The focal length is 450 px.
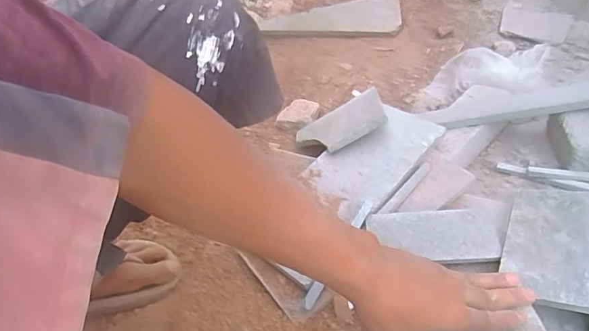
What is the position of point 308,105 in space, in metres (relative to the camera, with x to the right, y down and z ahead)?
(0.024, -0.104, 0.777)

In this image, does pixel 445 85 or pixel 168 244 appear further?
pixel 445 85

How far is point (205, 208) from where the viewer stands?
0.311 m

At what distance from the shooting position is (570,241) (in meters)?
0.481

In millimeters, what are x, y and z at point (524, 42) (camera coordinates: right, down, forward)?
(431, -231, 833)

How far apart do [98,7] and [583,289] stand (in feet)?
1.651

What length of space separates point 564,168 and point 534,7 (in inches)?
17.43

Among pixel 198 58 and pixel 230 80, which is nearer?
pixel 198 58

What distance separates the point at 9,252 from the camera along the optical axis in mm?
142

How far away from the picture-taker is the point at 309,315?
520 millimetres

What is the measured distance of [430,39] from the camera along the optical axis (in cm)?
89.4

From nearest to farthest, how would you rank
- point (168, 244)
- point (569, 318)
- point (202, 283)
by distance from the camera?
point (569, 318) → point (202, 283) → point (168, 244)

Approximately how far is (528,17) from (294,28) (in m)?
0.463

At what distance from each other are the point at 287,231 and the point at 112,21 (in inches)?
7.81

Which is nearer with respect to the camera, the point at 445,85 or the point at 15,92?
the point at 15,92

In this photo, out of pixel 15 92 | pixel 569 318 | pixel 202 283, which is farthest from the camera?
pixel 202 283

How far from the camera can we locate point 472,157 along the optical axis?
2.169ft

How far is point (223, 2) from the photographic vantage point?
0.347 metres

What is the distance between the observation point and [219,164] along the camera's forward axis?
30.5 cm

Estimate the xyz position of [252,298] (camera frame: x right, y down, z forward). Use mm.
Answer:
(-53, 168, 568)

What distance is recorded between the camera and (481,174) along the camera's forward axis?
2.122 feet

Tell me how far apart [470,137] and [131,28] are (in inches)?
19.63

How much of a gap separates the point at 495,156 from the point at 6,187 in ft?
2.117
